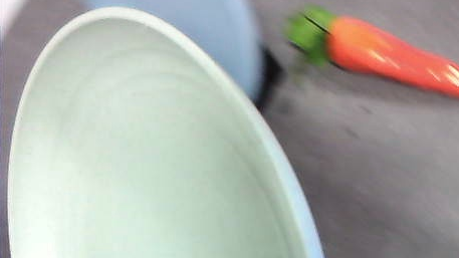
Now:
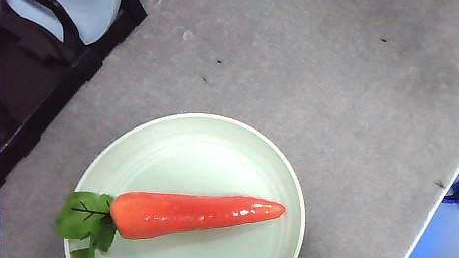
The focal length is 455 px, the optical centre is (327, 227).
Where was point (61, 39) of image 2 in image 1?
hidden
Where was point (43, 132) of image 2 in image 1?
hidden
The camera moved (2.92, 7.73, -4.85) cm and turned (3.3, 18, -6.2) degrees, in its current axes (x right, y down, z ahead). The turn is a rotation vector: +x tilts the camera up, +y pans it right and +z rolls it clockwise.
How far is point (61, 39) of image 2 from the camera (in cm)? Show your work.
Same point in image 1: hidden, so can't triangulate
Depth by eye: about 42.6 cm
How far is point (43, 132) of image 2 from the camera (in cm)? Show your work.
Same point in image 1: hidden, so can't triangulate
Depth by eye: about 43.2 cm
